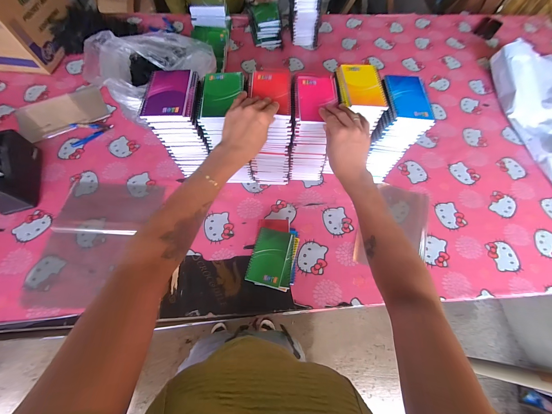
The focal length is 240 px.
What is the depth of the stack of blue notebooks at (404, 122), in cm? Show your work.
Opposite edges: (405, 75), (382, 182)
Actual size ≈ 28.3 cm
Size in pixels = √((405 − 382)² + (182 − 75)²) = 109 px
Depth = focal length × actual size ÷ size in pixels = 240 × 28.3 ÷ 109 = 62.3 cm
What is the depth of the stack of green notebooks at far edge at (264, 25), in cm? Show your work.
Opposite edges: (267, 2), (267, 49)
Actual size ≈ 18.7 cm
Size in pixels = 49 − 2 = 47 px
Depth = focal length × actual size ÷ size in pixels = 240 × 18.7 ÷ 47 = 95.5 cm
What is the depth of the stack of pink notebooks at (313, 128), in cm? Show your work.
Opposite edges: (316, 75), (311, 181)
Actual size ≈ 26.9 cm
Size in pixels = √((316 − 311)² + (181 − 75)²) = 106 px
Depth = focal length × actual size ÷ size in pixels = 240 × 26.9 ÷ 106 = 60.9 cm
